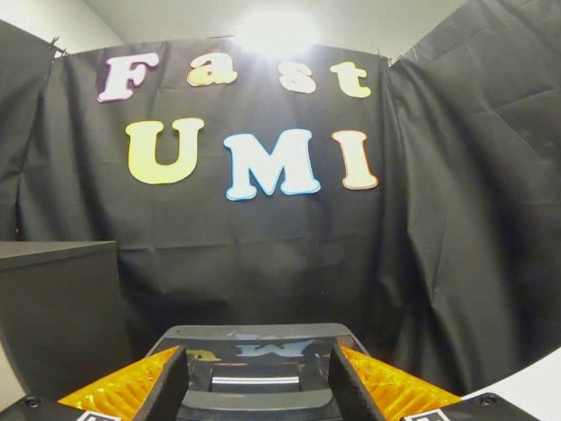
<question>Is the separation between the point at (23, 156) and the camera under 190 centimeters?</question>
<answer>yes</answer>
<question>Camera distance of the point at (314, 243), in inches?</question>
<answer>About 42.5 inches.</answer>
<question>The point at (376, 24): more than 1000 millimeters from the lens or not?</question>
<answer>yes</answer>
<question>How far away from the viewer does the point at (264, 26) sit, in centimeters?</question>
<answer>About 232.4 centimeters.</answer>
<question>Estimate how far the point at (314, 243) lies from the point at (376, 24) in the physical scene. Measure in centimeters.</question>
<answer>Around 261.2 centimeters, point to point.</answer>
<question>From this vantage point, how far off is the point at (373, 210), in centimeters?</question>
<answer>It's roughly 115.8 centimeters from the lens.</answer>
